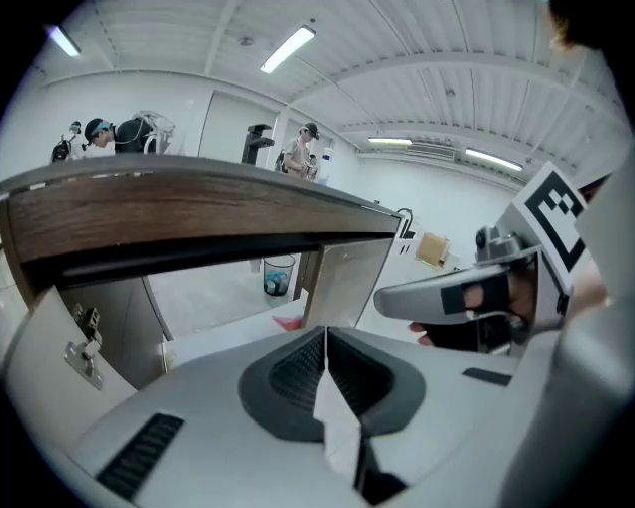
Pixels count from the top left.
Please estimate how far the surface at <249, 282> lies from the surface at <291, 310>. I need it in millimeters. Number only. 630
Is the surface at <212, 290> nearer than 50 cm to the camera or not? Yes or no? No
